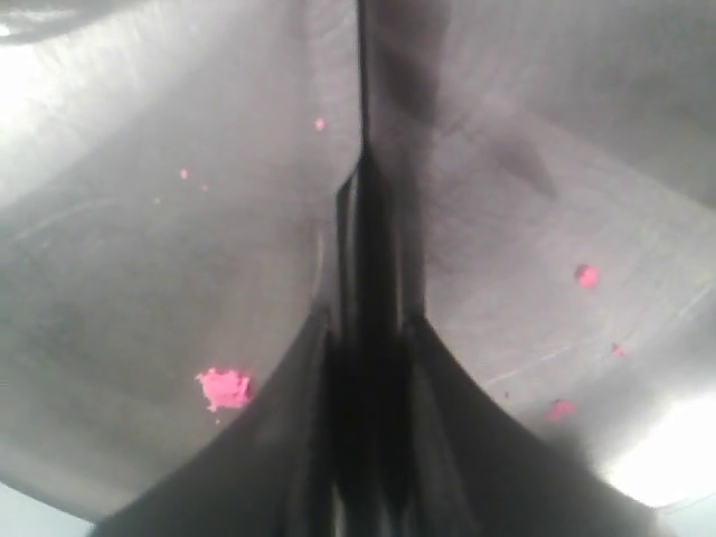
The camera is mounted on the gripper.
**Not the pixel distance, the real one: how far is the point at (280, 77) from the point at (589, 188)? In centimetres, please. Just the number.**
6.5

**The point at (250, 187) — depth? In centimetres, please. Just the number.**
11.4

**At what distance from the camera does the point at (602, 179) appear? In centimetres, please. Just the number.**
11.0

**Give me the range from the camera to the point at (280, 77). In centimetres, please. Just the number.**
10.6

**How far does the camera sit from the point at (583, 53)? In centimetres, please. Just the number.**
10.2

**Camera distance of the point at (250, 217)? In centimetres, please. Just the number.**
11.6

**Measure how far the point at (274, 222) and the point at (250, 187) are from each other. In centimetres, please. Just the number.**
0.9

